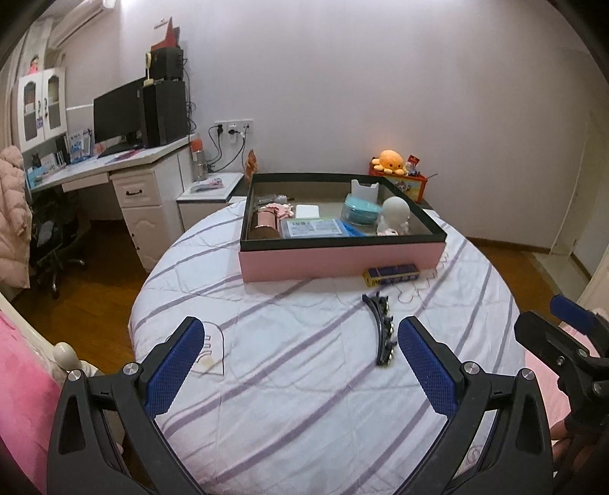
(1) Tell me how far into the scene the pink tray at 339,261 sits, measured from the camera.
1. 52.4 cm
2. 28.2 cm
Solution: 2
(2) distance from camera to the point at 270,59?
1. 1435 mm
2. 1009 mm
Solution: 2
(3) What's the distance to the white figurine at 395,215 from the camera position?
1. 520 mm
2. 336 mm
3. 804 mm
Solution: 2
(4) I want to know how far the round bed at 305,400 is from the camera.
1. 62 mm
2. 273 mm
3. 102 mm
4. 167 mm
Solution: 4
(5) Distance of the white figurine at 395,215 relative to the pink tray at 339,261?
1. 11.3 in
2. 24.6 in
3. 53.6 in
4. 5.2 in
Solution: 4
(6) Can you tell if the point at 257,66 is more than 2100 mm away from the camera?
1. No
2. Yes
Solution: 1
